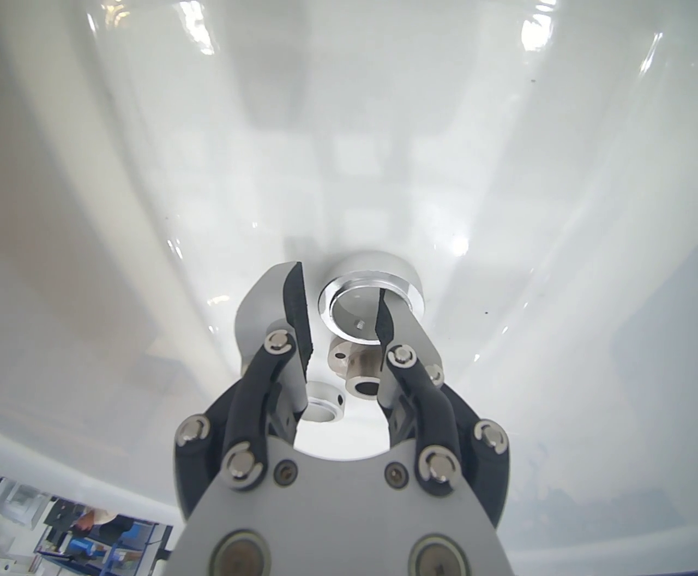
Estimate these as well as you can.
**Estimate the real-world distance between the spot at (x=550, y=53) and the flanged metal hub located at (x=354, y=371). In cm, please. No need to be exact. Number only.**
15

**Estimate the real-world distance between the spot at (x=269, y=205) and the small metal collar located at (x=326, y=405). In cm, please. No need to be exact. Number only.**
16

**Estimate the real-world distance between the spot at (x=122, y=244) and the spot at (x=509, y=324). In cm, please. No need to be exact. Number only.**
21

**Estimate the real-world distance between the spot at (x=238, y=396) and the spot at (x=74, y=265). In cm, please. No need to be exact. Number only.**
12

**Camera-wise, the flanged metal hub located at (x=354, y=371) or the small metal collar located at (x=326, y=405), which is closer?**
flanged metal hub

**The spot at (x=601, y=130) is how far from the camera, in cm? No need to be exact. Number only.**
7

